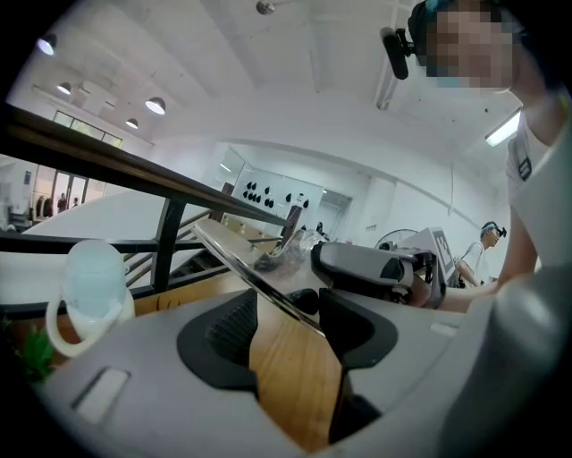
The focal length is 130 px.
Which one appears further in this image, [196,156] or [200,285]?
[196,156]

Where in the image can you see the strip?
(260, 273)

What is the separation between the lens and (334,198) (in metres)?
4.150

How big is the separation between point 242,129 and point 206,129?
1.175m

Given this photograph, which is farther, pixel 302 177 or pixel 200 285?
pixel 302 177

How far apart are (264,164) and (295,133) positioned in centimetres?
237.1

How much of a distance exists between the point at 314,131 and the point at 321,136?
0.160 metres

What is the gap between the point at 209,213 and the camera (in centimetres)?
220.3

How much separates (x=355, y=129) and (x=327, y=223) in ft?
10.292

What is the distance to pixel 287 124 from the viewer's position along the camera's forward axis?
77.79 inches

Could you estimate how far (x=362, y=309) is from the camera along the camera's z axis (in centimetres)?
6.0

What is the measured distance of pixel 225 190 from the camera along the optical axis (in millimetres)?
2251

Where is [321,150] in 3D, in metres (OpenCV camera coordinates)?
(0.477, -1.124, 1.818)

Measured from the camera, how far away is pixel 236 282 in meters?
0.456

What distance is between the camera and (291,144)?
6.336ft

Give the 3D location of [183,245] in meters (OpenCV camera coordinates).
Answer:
(-0.380, 0.068, 0.416)

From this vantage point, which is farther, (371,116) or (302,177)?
(302,177)

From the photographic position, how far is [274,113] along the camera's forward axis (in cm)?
205.0
